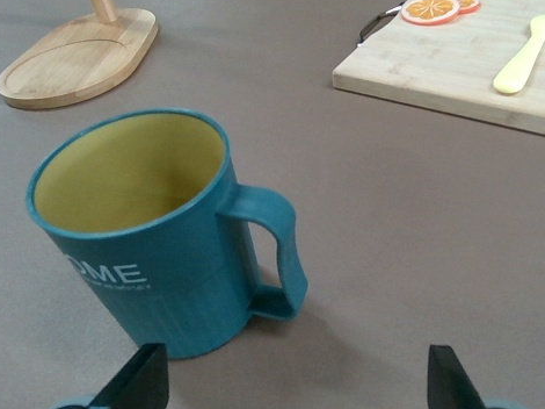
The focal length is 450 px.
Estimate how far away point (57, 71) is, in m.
0.452
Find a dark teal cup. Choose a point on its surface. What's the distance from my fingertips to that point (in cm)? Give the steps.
Where the fingertips would meet: at (297, 371), depth ≈ 16.4 cm
Dark teal cup: at (140, 201), depth ≈ 24.1 cm
Forward = object depth - fingertip depth = 24.1 - 16.4 = 7.7 cm
Right of the fingertips ≈ -8.9 cm
Down from the fingertips ≈ -6.2 cm
Straight-line distance = √(forward² + right² + down²) = √(7.7² + (-8.9)² + (-6.2)²) = 13.3 cm
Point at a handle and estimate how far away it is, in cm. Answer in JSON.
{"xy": [256, 205], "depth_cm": 18.0}
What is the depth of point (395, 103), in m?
0.378
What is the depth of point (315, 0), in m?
0.563
